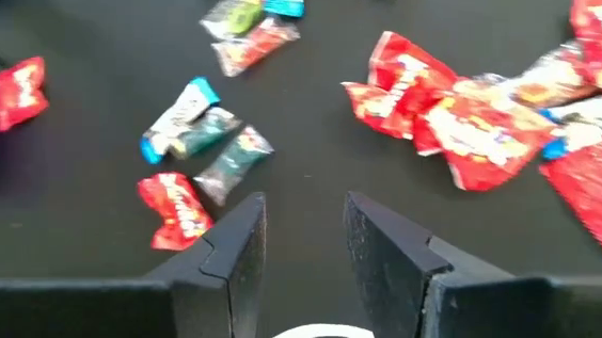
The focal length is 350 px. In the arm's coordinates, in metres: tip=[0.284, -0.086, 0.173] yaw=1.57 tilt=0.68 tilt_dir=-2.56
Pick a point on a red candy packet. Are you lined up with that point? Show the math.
Red candy packet: at (576, 174)
Going straight down, the gripper lands at: (383, 212)
Gap right in the image: about 0.124 m
Gap up in the image: about 0.024 m
Image right, in the arm's axes = (cos(yaw), sin(yaw)) = (cos(1.57), sin(1.57)) = (0.001, 1.000)
Image up, in the arm's axes = (-sin(yaw), cos(yaw)) = (-1.000, 0.001)
Move = gap right * image right + gap up * image up = 0.124 * (0.001, 1.000) + 0.024 * (-1.000, 0.001) = (-0.024, 0.124) m
Target = tip + move = (0.284, -0.086) + (-0.024, 0.124) = (0.260, 0.038) m
Length of the move = sqrt((-0.024)^2 + 0.124^2) = 0.126 m
Lined up (within 0.02 m)? 0.126 >= 0.02, so no
